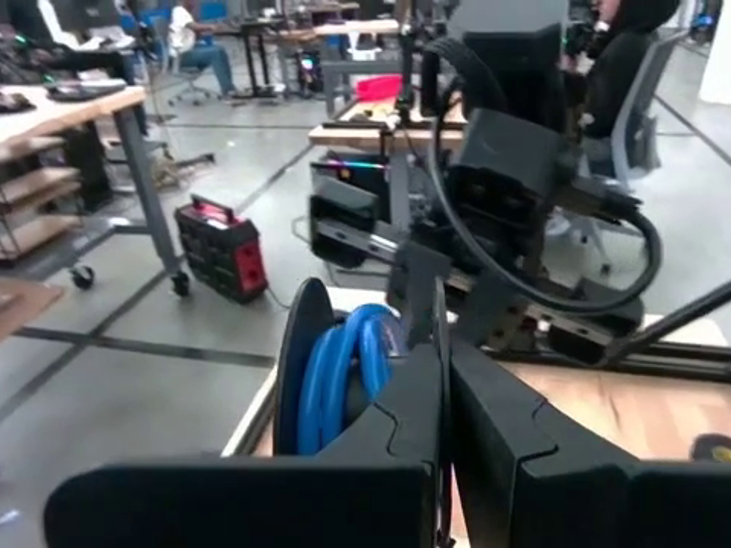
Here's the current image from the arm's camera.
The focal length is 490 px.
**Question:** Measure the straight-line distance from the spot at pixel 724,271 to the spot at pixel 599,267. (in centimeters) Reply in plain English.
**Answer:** Measured point to point, the spot at pixel 724,271 and the spot at pixel 599,267 are 61.6 cm apart.

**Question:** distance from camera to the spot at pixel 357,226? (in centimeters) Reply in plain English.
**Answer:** The camera sees the spot at pixel 357,226 at a depth of 27.3 cm.

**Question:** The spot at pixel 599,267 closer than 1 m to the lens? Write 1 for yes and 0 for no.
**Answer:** 0

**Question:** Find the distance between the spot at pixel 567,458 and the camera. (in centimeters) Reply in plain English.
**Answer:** The z-distance from the camera to the spot at pixel 567,458 is 5.6 cm.

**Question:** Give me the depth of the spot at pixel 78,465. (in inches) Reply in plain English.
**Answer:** From where the picture was taken, the spot at pixel 78,465 is about 66.4 in away.

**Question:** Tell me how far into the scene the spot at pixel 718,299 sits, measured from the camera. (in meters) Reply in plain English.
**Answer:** From the lens, the spot at pixel 718,299 is about 0.703 m away.

